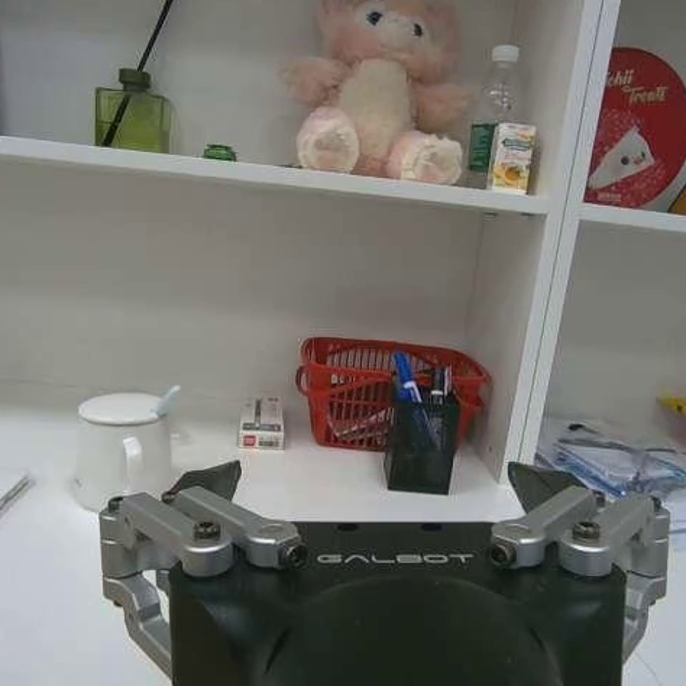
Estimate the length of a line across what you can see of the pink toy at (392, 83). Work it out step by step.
Actual size ≈ 23.7 cm
Edges: (284, 71), (469, 93)
Size in the image = √((469 - 284)² + (93 - 71)²) = 186 px
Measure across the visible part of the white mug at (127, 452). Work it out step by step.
Actual size ≈ 8.5 cm
Edges: (78, 452), (171, 452)
Size in the image = 171 - 78 = 93 px
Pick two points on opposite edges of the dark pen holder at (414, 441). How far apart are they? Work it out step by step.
Actual size ≈ 7.6 cm
Edges: (390, 438), (456, 447)
Size in the image = √((456 - 390)² + (447 - 438)²) = 67 px
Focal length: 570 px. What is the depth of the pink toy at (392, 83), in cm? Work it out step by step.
Distance from the camera = focal length × actual size / size in the image = 570 × 23.7 / 186 = 72.6 cm
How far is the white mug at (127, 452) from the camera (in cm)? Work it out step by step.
Distance from the camera = focal length × actual size / size in the image = 570 × 8.5 / 93 = 52.1 cm
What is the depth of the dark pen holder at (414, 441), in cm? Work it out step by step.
Distance from the camera = focal length × actual size / size in the image = 570 × 7.6 / 67 = 64.7 cm
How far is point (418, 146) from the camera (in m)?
0.643
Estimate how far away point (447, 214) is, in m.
0.855
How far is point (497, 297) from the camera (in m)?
0.768
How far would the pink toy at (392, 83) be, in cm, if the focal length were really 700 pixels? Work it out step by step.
Distance from the camera = focal length × actual size / size in the image = 700 × 23.7 / 186 = 89.2 cm
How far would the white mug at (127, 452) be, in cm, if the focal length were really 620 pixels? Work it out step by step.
Distance from the camera = focal length × actual size / size in the image = 620 × 8.5 / 93 = 56.7 cm
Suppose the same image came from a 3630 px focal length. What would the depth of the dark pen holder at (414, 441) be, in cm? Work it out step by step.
Distance from the camera = focal length × actual size / size in the image = 3630 × 7.6 / 67 = 411.8 cm
